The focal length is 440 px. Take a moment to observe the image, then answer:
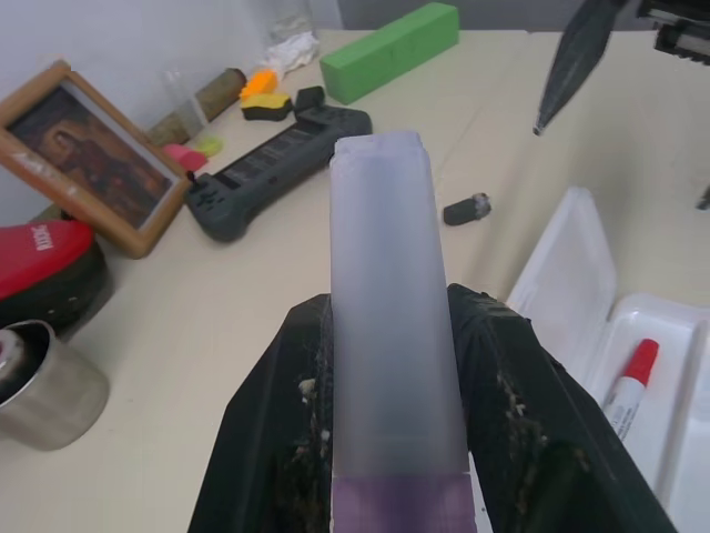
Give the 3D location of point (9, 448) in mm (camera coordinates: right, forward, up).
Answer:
(-279, 347, -145)

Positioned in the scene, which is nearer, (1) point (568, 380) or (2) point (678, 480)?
(1) point (568, 380)

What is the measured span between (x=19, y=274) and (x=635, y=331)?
46.2cm

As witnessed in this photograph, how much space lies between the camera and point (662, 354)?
258mm

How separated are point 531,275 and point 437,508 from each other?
156 millimetres

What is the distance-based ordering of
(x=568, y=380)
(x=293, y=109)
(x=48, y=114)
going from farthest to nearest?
(x=293, y=109) > (x=48, y=114) > (x=568, y=380)

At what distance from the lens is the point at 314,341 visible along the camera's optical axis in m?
0.075

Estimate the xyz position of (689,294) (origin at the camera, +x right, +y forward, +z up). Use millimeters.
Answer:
(219, 280, -17)

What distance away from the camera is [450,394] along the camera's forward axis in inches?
3.19

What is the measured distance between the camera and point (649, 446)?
0.755 feet

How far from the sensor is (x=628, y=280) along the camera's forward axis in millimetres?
297

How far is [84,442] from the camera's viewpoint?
332mm

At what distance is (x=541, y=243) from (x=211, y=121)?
1.812ft

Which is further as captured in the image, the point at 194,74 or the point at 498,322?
the point at 194,74

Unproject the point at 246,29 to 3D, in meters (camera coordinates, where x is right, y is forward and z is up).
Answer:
(-0.172, 0.689, 0.384)

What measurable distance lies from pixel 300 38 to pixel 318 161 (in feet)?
1.106

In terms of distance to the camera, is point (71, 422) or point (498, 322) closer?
point (498, 322)

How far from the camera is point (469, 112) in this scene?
1.597ft

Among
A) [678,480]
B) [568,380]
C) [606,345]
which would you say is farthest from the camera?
[606,345]

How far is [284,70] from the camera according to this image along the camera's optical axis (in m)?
0.678

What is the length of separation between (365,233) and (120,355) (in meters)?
0.360

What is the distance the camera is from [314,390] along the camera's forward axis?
0.064 metres

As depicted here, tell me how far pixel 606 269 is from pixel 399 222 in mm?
237
